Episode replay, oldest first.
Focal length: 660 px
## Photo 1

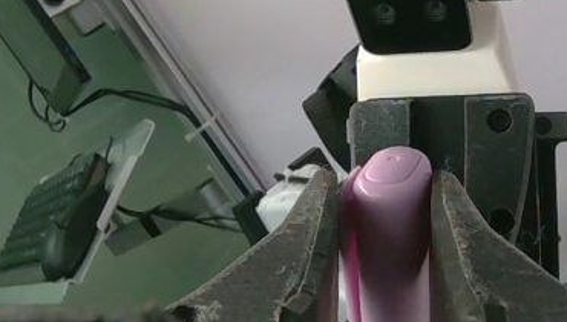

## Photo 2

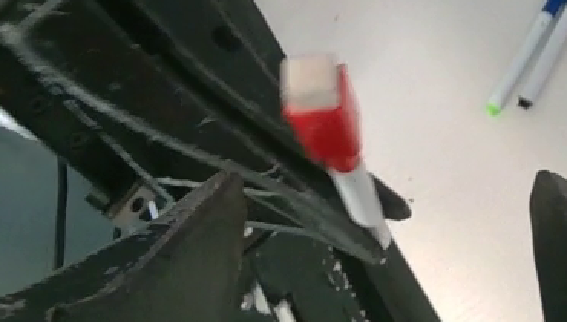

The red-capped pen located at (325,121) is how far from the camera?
Depth: 14.4 cm.
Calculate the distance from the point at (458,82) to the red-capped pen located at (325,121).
That's roughly 29.9 cm.
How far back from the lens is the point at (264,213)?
Depth: 23.3 cm.
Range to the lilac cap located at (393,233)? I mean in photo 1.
It's 12.6 cm away.
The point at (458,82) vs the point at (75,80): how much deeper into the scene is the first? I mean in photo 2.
23.9 cm more distance.
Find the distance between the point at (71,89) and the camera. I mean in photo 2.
Its depth is about 18.3 cm.
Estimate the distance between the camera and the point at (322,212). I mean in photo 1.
It's about 11.6 cm away.
